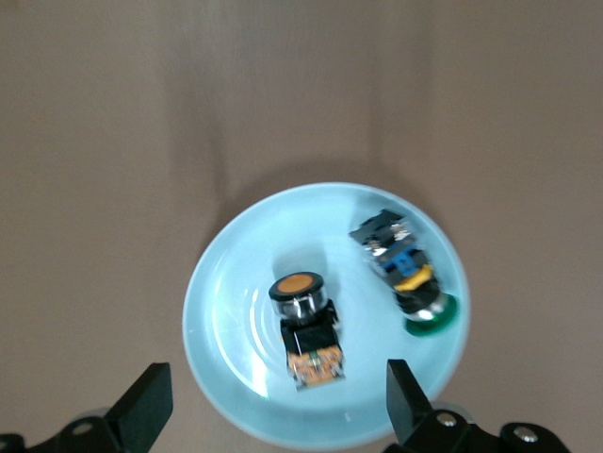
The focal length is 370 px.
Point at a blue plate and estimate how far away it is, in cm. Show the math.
Pixel: (296, 230)
Endpoints: (213, 403), (437, 226)
Size in the image = √((437 − 213)² + (403 − 226)²) = 285 px
True size ≈ 18.5 cm
Depth = focal length × true size ÷ size in the image = 370 × 18.5 ÷ 285 = 24.0 cm
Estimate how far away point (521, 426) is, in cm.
9.9
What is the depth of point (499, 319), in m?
0.27
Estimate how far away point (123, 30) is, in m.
0.21
